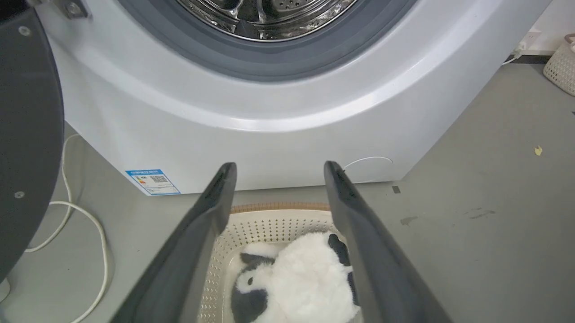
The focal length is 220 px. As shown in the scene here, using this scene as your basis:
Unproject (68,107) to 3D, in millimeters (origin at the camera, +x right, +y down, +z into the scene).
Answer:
(-317, -92, 308)

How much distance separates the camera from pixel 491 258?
48.1 cm

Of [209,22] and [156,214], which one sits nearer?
[209,22]

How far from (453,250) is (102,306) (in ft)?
2.510

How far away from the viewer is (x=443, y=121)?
14.99 inches

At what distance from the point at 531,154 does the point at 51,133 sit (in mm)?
1104

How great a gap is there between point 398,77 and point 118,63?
381mm

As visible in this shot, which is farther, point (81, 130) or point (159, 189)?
point (159, 189)

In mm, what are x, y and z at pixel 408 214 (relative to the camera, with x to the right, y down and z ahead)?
(302, 109, 541)

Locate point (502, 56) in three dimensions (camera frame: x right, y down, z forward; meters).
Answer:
(0.291, -0.155, 0.281)

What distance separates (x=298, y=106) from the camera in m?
0.353

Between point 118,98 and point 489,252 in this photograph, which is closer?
point 118,98

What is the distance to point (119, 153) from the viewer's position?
396 millimetres

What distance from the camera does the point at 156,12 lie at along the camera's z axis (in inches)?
9.36

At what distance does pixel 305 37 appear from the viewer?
31.7 cm

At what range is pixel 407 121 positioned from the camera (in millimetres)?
374

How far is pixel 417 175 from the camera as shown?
0.603 m

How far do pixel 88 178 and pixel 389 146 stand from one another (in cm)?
75.0

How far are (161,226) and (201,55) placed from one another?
40.9cm

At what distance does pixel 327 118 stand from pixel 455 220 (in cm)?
44.4

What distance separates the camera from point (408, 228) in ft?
1.718
